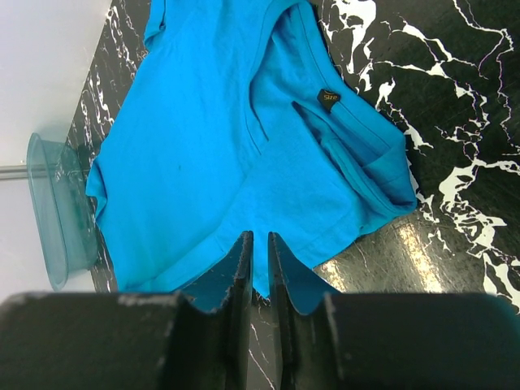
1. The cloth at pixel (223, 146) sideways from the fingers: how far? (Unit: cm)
4.2 cm to the left
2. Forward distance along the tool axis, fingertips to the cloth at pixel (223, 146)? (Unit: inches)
7.5 in
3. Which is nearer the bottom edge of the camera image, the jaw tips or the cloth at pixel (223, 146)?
the jaw tips
